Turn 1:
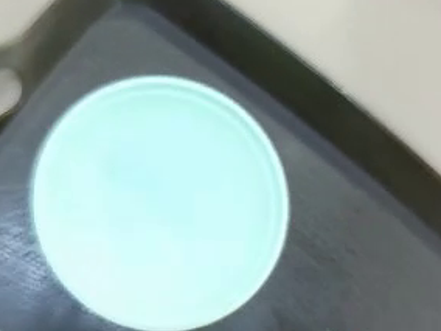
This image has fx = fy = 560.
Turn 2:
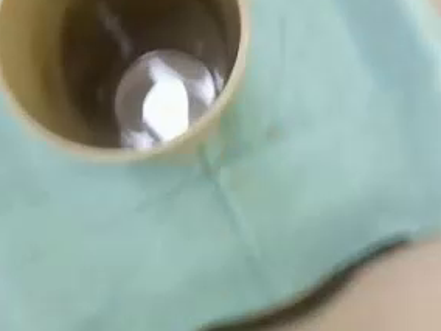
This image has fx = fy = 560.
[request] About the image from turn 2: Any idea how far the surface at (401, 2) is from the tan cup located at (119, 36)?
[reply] around 0.171 m
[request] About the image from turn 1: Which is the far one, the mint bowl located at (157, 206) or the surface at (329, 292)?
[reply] the surface at (329, 292)
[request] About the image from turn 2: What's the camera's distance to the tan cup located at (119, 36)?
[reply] around 0.278 m
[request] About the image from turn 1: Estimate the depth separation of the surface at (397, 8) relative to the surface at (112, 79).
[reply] around 0.071 m
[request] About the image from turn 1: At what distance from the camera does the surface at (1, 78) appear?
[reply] around 0.282 m
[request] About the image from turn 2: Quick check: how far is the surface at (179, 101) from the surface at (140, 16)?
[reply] around 0.063 m
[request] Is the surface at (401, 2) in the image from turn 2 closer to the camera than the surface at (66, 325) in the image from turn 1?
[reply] no
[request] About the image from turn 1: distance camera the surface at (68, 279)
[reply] around 0.222 m
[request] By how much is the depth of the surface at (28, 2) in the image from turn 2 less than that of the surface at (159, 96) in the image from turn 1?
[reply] 0.060 m
